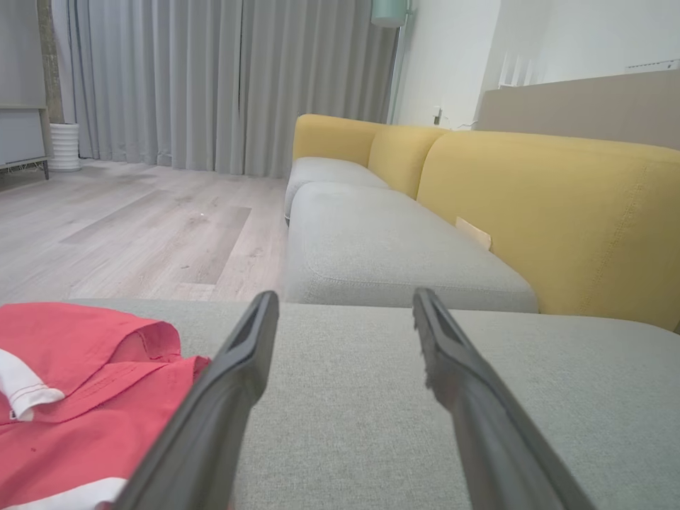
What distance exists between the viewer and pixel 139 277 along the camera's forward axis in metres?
1.280

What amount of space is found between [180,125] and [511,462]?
398.9 cm

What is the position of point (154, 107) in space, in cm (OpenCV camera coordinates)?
(-179.2, -143.2, 338.7)

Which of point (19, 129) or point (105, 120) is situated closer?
point (19, 129)

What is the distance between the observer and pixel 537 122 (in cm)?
137.7

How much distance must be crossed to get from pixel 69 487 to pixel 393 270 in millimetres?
621

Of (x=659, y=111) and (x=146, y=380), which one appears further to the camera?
(x=659, y=111)

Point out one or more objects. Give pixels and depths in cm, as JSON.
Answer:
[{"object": "curtains", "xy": [210, 77], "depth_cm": 335.8}]

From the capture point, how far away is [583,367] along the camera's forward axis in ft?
1.337

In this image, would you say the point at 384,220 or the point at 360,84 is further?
the point at 360,84

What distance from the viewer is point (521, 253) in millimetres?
909

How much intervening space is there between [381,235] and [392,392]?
1.932 ft

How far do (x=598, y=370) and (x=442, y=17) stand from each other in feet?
8.951

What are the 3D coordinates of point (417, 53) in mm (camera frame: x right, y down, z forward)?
(634, -1646, 2857)

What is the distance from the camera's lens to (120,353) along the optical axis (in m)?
0.263

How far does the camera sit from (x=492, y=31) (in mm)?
1731

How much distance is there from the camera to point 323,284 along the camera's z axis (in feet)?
2.282

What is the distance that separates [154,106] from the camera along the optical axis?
3387 millimetres
